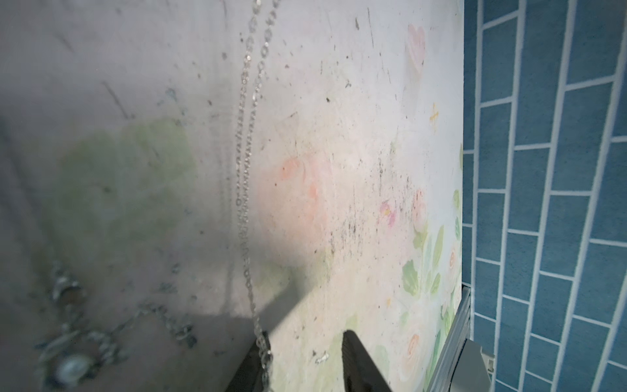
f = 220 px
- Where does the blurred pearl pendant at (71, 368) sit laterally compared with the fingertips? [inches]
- 2.3 in to the left.
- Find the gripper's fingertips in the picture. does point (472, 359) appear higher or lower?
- Lower.
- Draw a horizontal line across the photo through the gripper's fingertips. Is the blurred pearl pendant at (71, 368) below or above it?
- Below.
